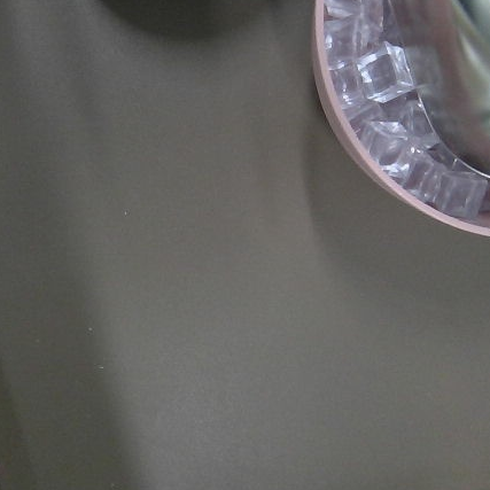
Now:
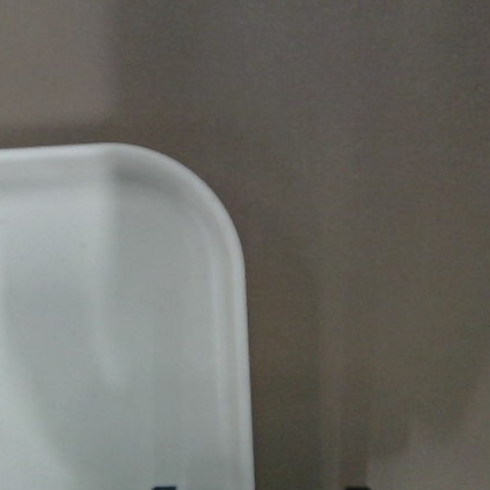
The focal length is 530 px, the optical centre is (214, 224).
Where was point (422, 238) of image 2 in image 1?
[0, 196]
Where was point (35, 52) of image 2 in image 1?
out of view
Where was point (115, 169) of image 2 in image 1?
out of view
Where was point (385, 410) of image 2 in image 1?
[5, 278]
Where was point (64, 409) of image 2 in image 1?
out of view
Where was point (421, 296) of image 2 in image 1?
[7, 222]
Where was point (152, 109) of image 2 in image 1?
out of view
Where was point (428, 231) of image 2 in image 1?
[2, 193]
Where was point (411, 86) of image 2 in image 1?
out of view
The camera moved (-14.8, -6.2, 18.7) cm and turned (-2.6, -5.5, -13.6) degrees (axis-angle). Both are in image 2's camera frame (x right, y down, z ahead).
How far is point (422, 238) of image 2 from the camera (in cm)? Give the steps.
In image 1: (0, 196)
Lens distortion: small
With the camera's turn undone = (0, 196) rotated by (2.6, 5.5, 13.6) degrees = (71, 131)
Parallax in x = 71 - 422 = -351 px
Pixels from centre = 71 - 214 = -143 px
Depth = (focal length * move right - pixels from centre * move ahead) / parallax = (530 * (-14.8) - (-143) * 18.7) / (-351) = (-7844 - (-2674.1)) / (-351) = -5169.9 / (-351) = 14.7 cm
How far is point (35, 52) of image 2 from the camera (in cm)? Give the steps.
In image 1: out of view, so can't triangulate
Estimated depth ~ 14.8 cm
